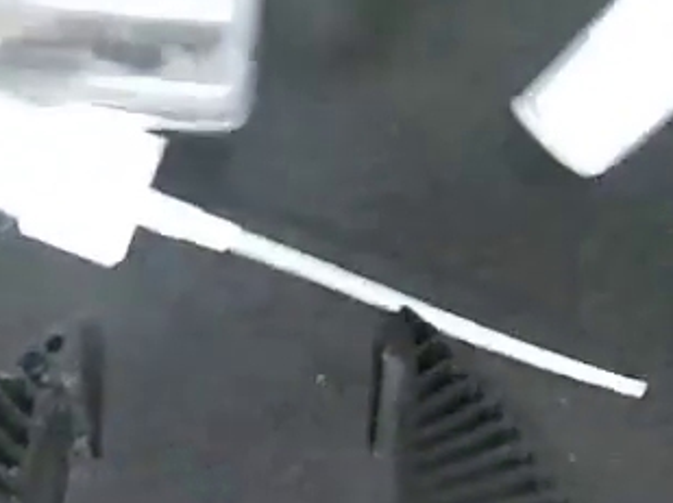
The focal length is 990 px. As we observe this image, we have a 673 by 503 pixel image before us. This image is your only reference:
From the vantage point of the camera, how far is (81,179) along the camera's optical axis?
17.1cm

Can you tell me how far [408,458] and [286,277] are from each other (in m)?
0.09

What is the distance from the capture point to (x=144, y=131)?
6.64 inches

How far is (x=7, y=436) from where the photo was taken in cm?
10.5

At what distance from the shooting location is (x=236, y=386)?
20.1cm

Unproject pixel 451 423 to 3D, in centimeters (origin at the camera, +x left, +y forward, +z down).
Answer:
(-1.2, 11.3, 1.9)

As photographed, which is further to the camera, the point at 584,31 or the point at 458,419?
the point at 584,31

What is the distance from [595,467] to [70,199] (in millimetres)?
120

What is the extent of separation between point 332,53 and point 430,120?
0.83 inches

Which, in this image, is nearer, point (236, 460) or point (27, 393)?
point (27, 393)

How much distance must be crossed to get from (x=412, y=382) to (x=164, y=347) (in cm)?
8.7

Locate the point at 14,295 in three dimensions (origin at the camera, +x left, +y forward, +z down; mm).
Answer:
(63, 188, 9)

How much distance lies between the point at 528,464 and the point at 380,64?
0.08m

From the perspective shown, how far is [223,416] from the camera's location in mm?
205

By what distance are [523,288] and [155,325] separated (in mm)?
70

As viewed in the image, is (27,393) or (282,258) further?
(282,258)

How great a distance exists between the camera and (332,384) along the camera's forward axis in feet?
0.66

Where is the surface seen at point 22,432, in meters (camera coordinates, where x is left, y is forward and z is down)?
(0.034, 0.106, 0.020)

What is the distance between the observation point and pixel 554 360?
201 millimetres

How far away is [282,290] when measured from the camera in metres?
0.19

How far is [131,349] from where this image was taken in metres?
0.20

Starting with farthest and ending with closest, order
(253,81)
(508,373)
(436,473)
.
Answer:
(508,373), (253,81), (436,473)

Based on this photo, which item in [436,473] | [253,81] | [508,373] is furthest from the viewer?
[508,373]
